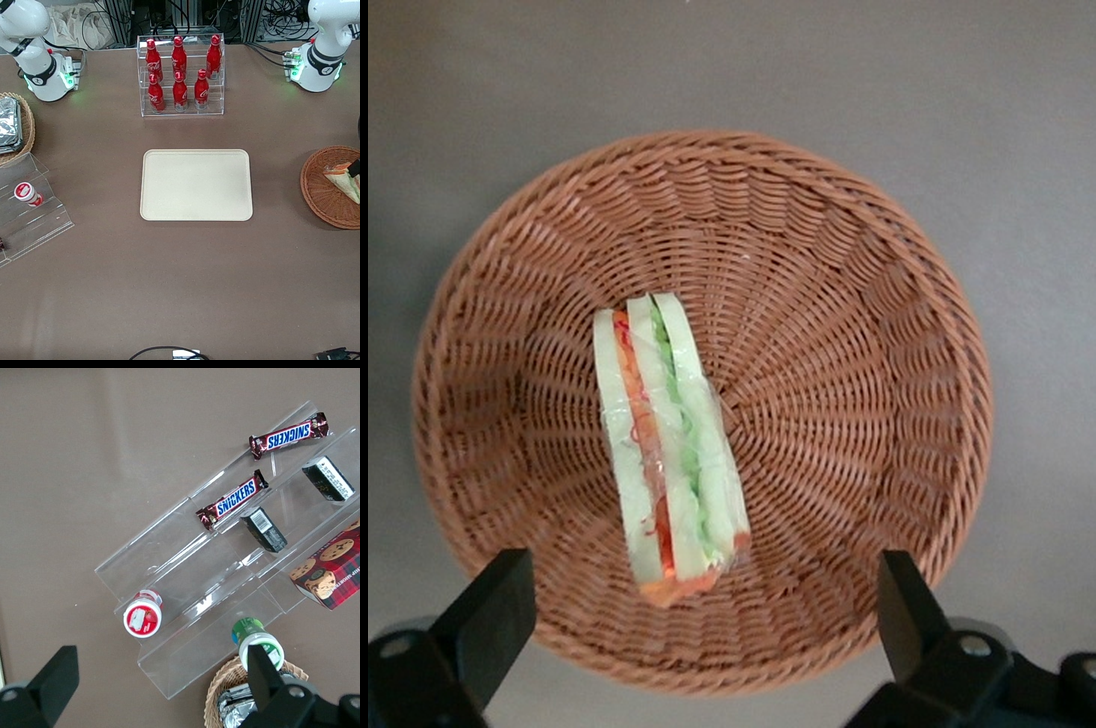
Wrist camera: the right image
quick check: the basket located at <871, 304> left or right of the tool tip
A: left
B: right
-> B
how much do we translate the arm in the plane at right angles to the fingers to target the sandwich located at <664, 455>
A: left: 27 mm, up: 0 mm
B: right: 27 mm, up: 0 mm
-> A
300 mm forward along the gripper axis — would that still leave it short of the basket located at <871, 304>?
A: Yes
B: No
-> B
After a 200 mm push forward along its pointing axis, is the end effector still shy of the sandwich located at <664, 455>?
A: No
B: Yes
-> A
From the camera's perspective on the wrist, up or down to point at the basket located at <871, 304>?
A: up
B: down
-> A
